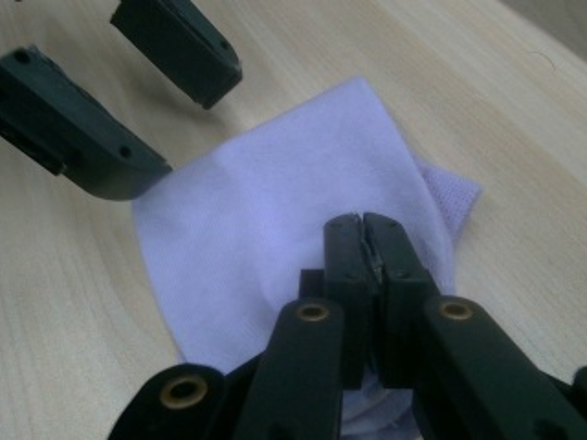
- What depth would a depth sensor at the camera report for point (114, 352)?
a) 268 mm b) 122 mm
- b
- What's the camera depth reading for the folded lavender cloth at (265, 211)?
a) 51 mm b) 103 mm
- b
- So how far away from us is point (349, 116) in this picture?
a) 29 mm b) 106 mm c) 55 mm d) 205 mm
- b
- Depth of point (443, 28) from the viewer?
a) 225 mm b) 156 mm
- b
- Tell me if point (70, 149) is nearer to the camera than 210 mm.
a) No b) Yes
- b
